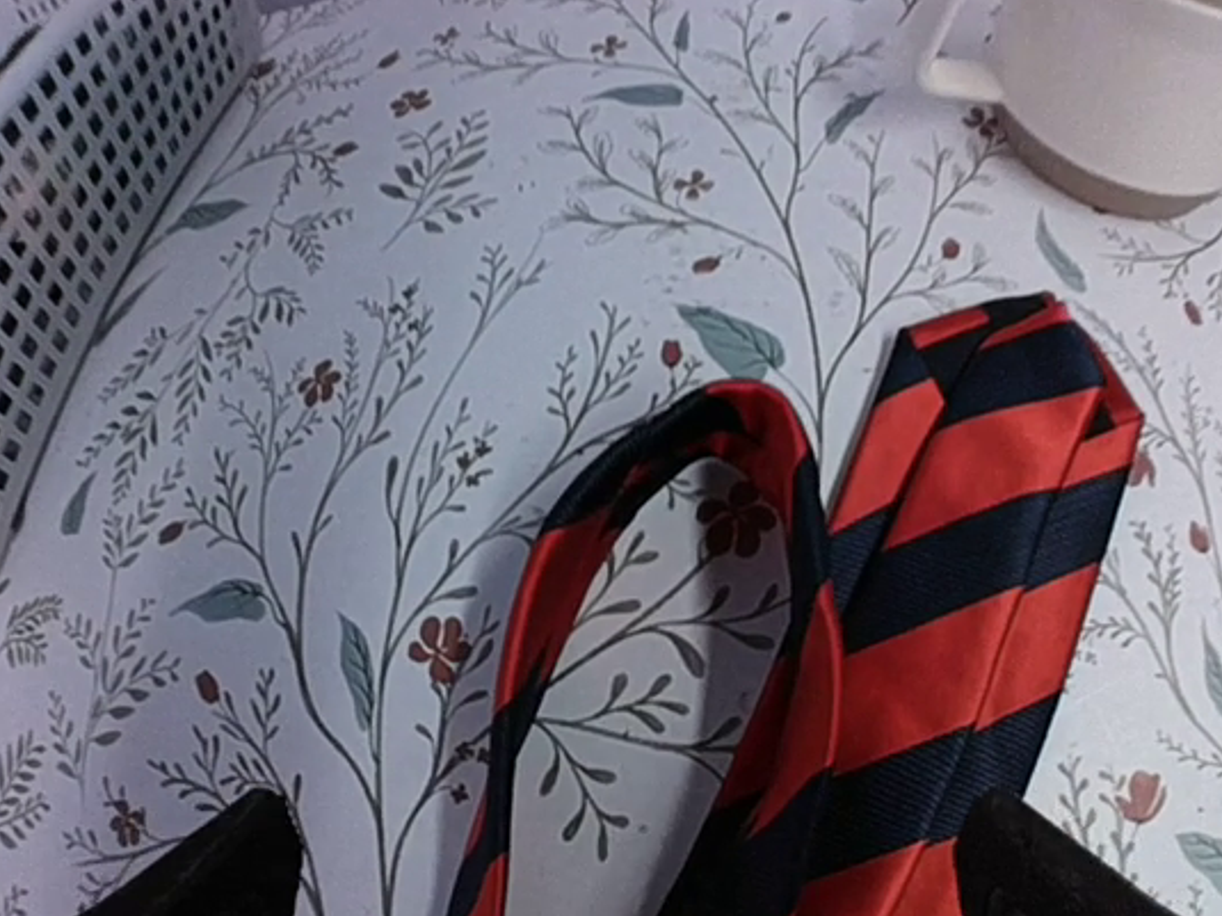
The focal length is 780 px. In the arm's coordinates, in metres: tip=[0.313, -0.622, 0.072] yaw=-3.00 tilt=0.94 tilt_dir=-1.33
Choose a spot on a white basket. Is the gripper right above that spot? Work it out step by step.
White basket: at (26, 222)
Where the gripper would land: (673, 838)
Gap right in the image ≈ -0.187 m
Gap up in the image ≈ 0.153 m
Image right, in the arm's axes = (cos(yaw), sin(yaw)) = (cos(-3.00), sin(-3.00)) = (-0.990, -0.141)
Image up, in the arm's axes = (-sin(yaw), cos(yaw)) = (0.141, -0.990)
Move = gap right · image right + gap up · image up = -0.187 · (-0.990, -0.141) + 0.153 · (0.141, -0.990) = (0.207, -0.125) m
New position = tip + move = (0.313, -0.622) + (0.207, -0.125) = (0.520, -0.747) m
Length of the move = √(0.207² + (-0.125)²) = 0.242 m
Lined up (within 0.02 m)? 0.242 ≥ 0.02, so no
